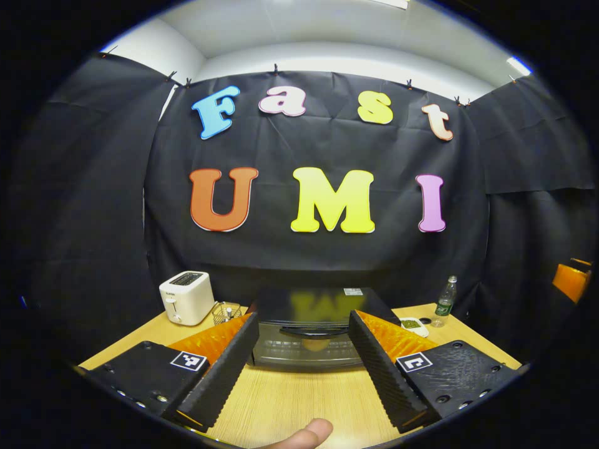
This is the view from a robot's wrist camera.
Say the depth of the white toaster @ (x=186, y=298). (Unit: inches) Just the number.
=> 18.5
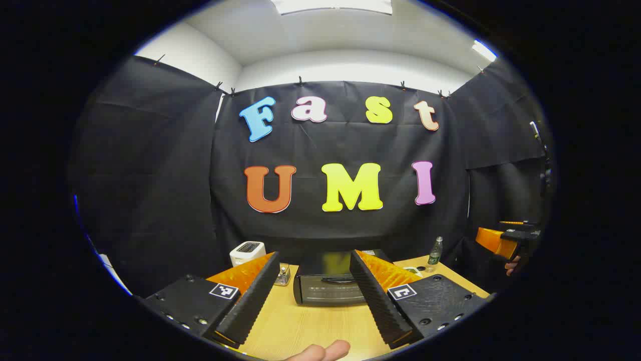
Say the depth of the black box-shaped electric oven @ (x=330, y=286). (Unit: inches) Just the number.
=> 14.8
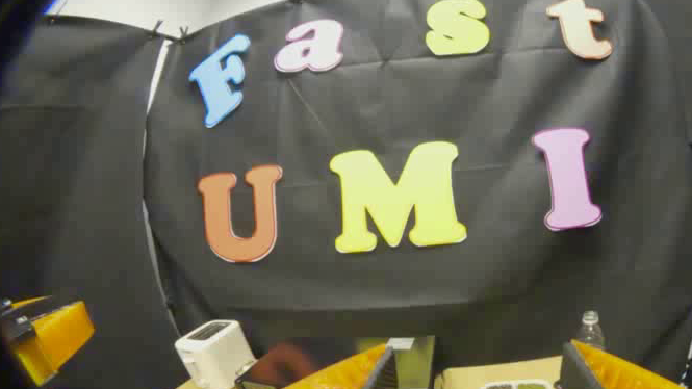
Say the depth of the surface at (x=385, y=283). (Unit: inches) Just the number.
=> 35.1
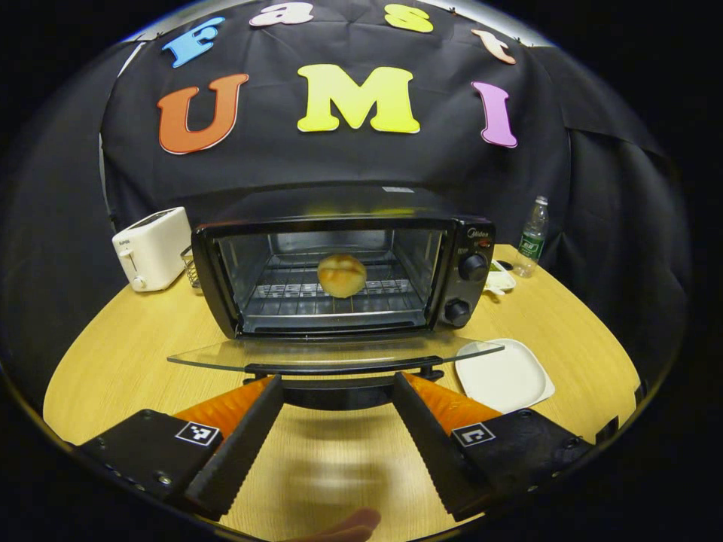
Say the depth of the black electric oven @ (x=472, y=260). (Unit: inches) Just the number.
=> 9.2
